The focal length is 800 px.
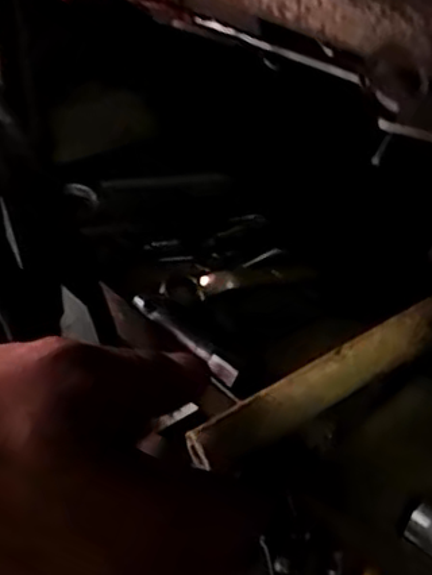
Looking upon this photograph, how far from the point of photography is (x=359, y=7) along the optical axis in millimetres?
227

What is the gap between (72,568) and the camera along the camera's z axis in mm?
262

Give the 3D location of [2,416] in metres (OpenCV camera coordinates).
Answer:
(-0.066, 0.039, 0.248)

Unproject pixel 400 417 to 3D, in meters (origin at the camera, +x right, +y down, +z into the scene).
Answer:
(0.085, 0.060, 0.374)

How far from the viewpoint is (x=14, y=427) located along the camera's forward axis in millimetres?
247

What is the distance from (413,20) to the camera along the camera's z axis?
0.701 feet

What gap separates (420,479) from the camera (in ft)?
1.12

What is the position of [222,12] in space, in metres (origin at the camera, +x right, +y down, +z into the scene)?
(0.002, -0.095, 0.276)

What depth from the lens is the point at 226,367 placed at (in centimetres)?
36.7

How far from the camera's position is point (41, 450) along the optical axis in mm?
250

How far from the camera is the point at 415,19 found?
213 mm

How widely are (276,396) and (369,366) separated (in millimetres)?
47

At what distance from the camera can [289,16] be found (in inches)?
9.77
